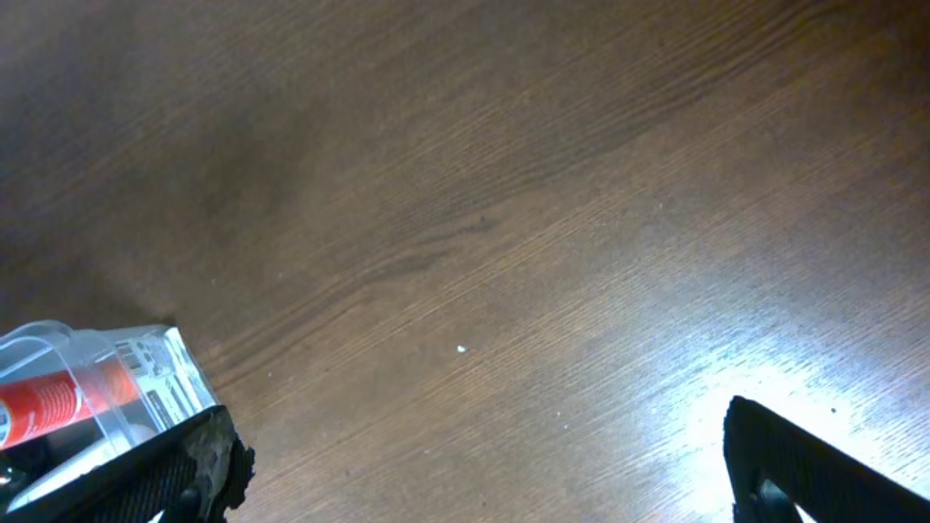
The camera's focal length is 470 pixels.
Operator: the container near (124, 381) less than 300 millimetres from the end effector fingertips
Robot: Yes
